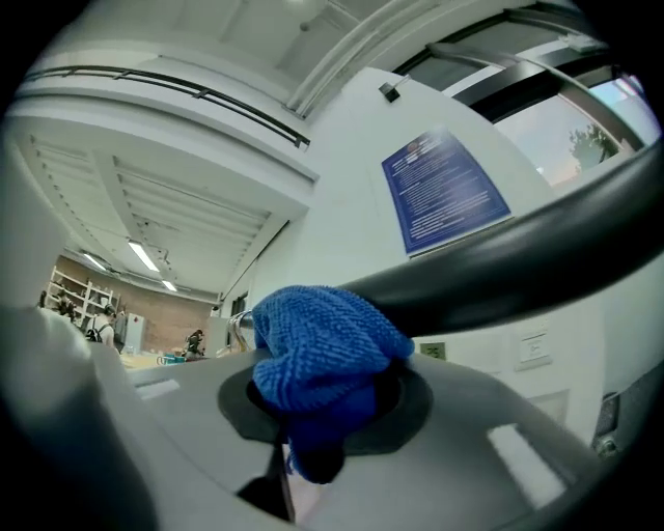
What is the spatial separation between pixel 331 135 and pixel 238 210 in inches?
45.94

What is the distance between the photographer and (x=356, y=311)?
70 millimetres

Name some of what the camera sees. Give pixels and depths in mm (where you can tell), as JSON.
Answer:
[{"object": "blue cloth", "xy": [321, 359], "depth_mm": 56}, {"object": "dark pole", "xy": [518, 259]}]

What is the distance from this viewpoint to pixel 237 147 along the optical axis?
821 millimetres

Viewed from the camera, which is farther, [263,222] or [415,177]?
[263,222]

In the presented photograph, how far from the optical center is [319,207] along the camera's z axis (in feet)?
3.192

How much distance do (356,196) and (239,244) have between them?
1.938m

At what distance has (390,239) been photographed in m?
0.499

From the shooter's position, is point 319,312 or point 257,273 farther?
point 257,273

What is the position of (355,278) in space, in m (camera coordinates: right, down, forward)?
(0.085, 0.058, 0.580)

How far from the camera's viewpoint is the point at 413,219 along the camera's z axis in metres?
0.446

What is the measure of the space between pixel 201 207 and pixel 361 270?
175.0 cm

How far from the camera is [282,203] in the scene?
1078 millimetres

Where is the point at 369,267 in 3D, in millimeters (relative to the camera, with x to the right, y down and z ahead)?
(131, 14, 540)

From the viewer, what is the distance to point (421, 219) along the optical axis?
42.4 centimetres

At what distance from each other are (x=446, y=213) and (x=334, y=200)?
0.606 m

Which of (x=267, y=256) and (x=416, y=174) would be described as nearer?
(x=416, y=174)

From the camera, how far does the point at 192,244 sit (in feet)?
6.113
